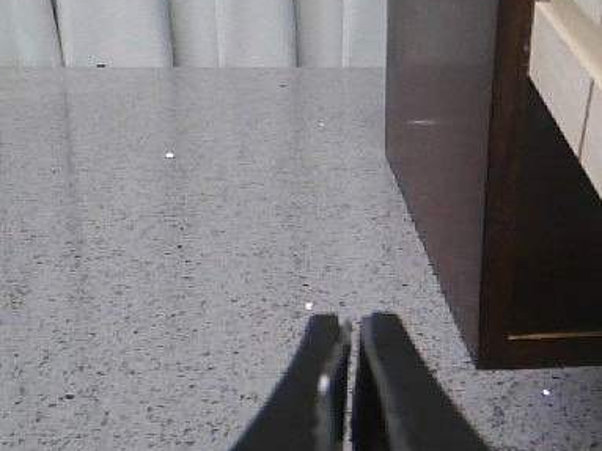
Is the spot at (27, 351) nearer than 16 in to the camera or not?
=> yes
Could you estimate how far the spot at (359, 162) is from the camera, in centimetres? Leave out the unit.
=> 50.6
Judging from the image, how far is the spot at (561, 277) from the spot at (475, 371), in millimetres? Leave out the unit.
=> 48
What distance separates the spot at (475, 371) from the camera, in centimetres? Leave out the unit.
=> 29.6
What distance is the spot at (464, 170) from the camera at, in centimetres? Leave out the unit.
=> 29.8
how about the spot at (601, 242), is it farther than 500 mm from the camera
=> no
